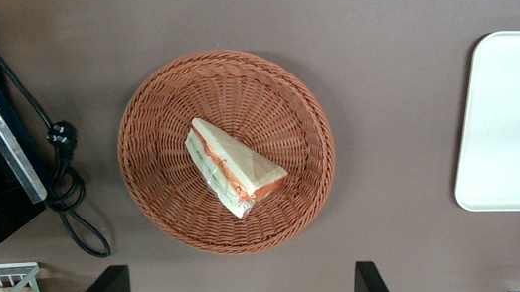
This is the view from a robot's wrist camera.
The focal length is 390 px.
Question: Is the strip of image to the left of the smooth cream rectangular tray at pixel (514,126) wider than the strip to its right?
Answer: yes

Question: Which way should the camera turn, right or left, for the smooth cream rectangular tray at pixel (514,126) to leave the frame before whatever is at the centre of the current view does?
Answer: left

